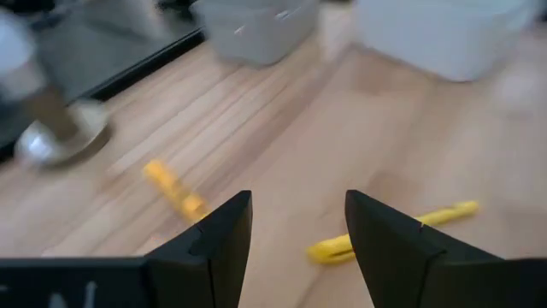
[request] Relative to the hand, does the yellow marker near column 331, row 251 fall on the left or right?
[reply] right
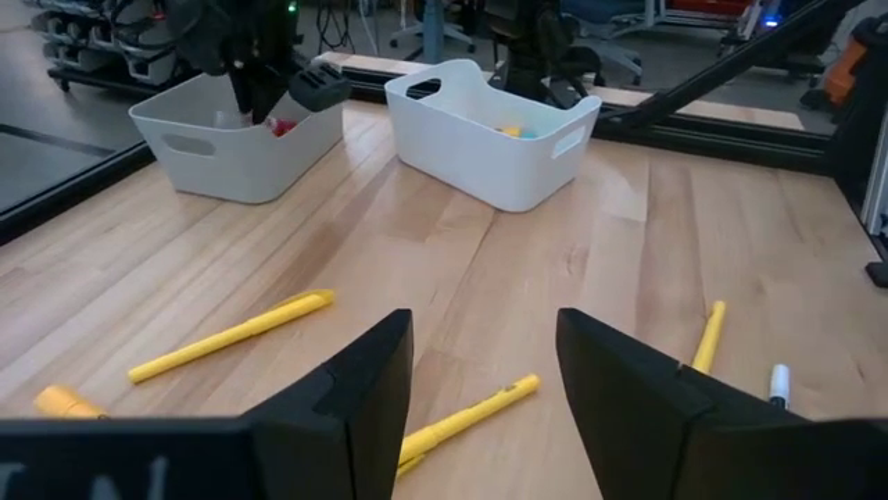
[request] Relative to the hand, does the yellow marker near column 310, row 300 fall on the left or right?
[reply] left
